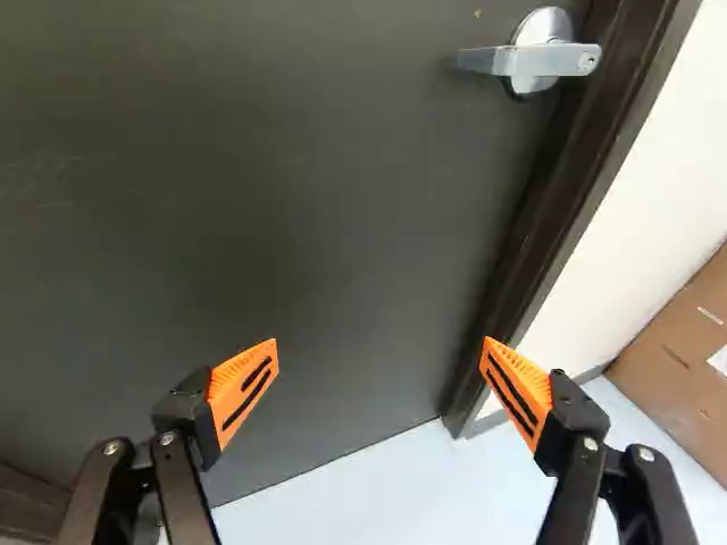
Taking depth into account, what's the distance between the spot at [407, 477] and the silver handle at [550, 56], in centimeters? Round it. about 95 cm
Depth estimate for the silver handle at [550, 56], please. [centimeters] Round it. about 25 cm
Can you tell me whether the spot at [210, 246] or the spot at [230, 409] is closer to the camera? the spot at [230, 409]
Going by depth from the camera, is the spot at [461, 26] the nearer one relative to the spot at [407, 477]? yep
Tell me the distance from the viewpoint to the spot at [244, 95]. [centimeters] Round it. about 25 cm
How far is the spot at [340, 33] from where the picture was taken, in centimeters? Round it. about 25 cm
